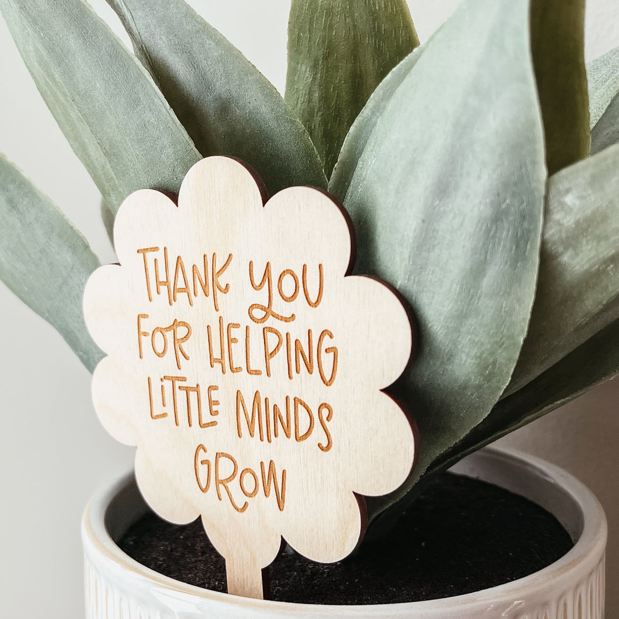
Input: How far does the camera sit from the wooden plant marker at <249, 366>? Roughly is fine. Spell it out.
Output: Two hundred forty-nine millimetres
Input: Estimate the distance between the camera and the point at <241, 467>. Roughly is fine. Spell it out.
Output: Two hundred fifty-five millimetres
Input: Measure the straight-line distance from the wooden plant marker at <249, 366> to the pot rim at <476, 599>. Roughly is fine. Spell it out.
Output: Sixty-five millimetres
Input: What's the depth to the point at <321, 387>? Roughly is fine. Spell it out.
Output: Two hundred forty-two millimetres
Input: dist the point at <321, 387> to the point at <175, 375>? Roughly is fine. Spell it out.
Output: Thirty-six millimetres
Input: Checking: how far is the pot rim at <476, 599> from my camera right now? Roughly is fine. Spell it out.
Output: Two hundred thirty-one millimetres
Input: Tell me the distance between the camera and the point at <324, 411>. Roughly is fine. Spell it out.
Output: Two hundred forty-two millimetres
